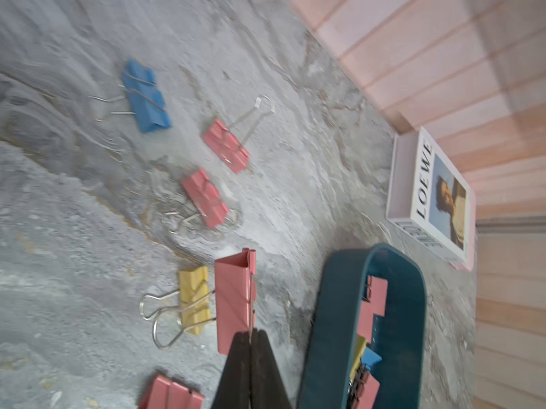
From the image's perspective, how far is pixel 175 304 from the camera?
0.197m

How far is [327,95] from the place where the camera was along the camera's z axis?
0.357m

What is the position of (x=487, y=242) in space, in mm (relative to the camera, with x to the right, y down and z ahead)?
(641, 108, 762)

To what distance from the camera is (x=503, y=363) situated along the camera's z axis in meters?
0.652

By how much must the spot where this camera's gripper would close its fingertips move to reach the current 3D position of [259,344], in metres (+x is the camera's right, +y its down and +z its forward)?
(0.005, -0.006, -0.014)

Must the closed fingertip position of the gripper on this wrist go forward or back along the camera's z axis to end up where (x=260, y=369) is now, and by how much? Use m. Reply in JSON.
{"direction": "back", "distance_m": 0.025}

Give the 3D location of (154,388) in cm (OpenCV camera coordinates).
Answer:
(-9.6, 13.9, 17.2)

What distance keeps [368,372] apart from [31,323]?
0.383 m

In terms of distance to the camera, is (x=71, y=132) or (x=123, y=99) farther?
(x=123, y=99)

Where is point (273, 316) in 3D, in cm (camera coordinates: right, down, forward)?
(-0.1, 12.0, 26.2)

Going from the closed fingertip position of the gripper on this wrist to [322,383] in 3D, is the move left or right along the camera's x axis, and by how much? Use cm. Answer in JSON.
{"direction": "right", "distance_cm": 6.1}

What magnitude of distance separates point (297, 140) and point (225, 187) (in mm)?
125

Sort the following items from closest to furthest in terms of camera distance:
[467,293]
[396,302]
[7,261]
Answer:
[7,261]
[396,302]
[467,293]

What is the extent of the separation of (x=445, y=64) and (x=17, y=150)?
1.767 ft

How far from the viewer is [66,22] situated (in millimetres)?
166

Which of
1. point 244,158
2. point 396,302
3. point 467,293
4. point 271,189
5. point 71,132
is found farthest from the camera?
point 467,293

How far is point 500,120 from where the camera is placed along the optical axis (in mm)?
463

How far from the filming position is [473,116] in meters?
0.467

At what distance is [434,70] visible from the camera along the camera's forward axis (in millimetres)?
407

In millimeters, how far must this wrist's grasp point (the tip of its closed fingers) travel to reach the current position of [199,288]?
119

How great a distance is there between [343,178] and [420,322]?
0.705ft

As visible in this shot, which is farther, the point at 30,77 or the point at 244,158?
the point at 244,158

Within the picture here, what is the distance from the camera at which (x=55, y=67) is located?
159mm

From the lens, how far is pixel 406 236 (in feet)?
1.534

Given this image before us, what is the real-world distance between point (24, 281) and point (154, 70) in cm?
18.7

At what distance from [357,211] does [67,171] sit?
0.363 meters

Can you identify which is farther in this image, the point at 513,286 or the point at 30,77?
the point at 513,286
